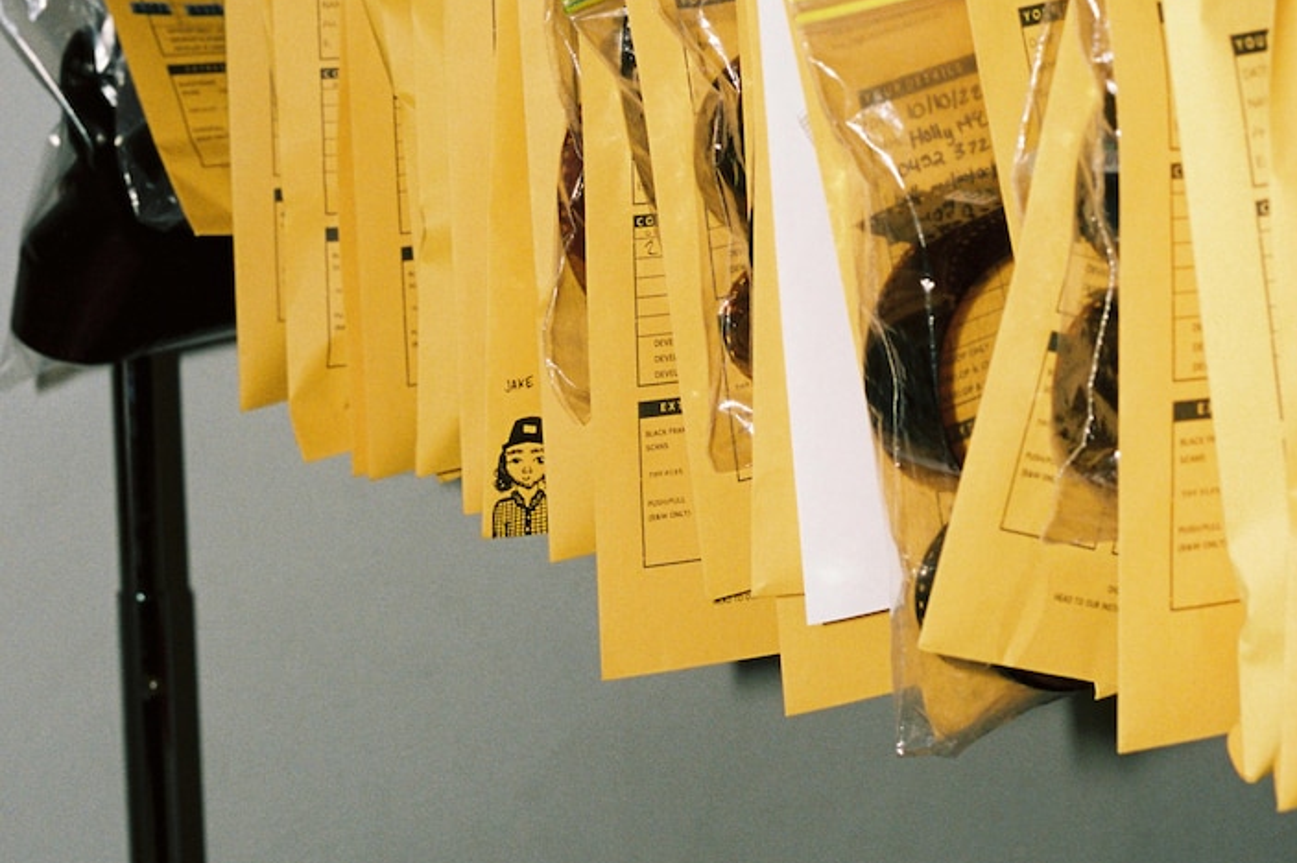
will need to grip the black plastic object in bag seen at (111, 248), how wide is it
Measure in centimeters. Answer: Looks like 8.1 cm.
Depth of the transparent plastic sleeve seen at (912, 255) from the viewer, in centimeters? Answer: Maybe 80.7 cm.
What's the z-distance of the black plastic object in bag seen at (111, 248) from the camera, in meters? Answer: Estimated at 1.073 m.
